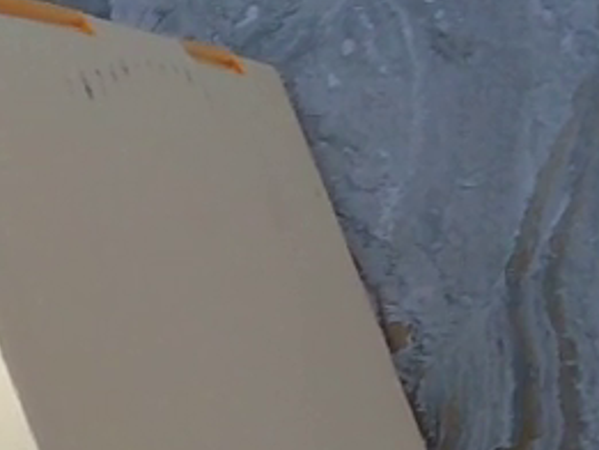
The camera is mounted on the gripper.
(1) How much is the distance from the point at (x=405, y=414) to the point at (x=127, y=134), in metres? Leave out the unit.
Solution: 0.077
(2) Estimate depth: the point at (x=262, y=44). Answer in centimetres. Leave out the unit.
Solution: 18.7
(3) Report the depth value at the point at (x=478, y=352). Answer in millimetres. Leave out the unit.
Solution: 174
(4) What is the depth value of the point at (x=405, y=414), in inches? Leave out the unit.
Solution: 6.4
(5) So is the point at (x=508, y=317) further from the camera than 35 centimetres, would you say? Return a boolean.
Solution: False
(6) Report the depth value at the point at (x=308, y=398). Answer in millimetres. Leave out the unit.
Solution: 128
